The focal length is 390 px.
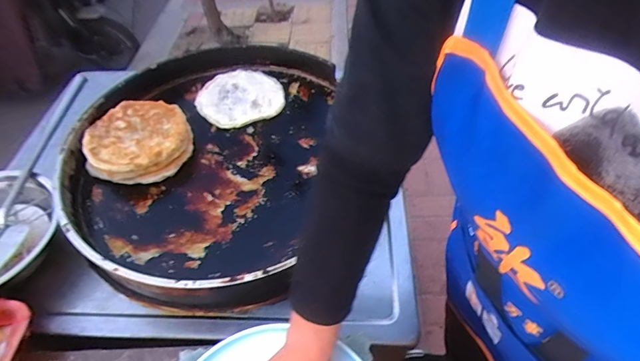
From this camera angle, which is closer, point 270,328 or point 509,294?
point 509,294

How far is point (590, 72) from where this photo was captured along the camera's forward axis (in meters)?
0.172

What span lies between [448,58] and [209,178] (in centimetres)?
52.5

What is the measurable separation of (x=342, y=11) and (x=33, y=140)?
2.118 meters

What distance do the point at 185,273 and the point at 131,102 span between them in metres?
0.370

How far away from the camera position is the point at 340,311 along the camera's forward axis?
0.394 m

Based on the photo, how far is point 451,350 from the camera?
1096 millimetres

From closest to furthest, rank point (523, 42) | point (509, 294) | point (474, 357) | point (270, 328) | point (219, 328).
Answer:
point (523, 42)
point (509, 294)
point (270, 328)
point (219, 328)
point (474, 357)

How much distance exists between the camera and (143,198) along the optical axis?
64.2 centimetres

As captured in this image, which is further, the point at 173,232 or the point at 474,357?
the point at 474,357

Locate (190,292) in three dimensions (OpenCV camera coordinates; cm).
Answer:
(-16.8, 14.6, 50.1)

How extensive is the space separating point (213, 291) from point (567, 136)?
16.99 inches

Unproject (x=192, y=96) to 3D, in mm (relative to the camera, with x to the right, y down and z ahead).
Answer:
(-267, -177, 809)

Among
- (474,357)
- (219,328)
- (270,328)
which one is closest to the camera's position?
(270,328)

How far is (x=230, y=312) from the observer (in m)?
0.556

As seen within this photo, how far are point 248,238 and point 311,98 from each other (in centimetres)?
34.2

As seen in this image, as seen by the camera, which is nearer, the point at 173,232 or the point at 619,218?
the point at 619,218

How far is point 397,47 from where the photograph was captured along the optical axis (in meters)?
0.251

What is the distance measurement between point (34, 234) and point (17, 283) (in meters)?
0.076

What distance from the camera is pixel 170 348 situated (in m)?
0.496

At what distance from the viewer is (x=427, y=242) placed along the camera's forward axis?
4.474 ft

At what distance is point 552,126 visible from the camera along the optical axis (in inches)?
7.62

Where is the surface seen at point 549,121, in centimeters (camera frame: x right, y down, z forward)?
(11.5, -2.9, 19.2)
